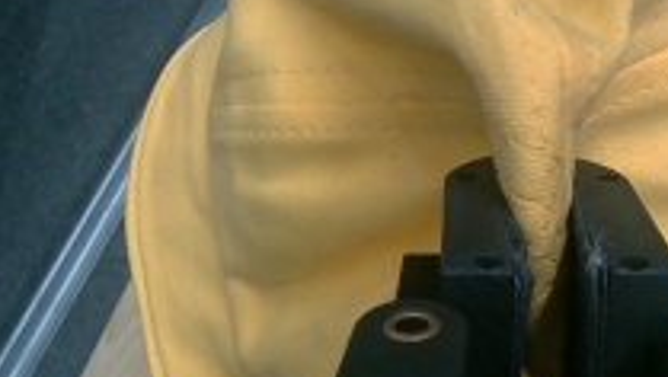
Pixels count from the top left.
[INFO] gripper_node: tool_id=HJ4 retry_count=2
Prompt: camera to point [23, 65] distance pls
Answer in meters. Digits only.
Response: 1.66

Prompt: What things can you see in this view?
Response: A stitched yellow fabric item, black gripper jaws, a pale shiny strip and a dark surface behind.

Prompt: what is distance of point [14, 113] to the camera
Answer in meters. Digits only.
Response: 1.60

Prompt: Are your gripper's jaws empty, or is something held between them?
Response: Holding a fold of fabric

Prompt: How far does the hat @ [318, 132] lie from the point of view of this shot, in meters? Digits only.
Response: 0.14

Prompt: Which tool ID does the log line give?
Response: HJ4

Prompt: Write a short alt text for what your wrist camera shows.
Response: Black gripper jaws pinch a fold of stitched yellow fabric.

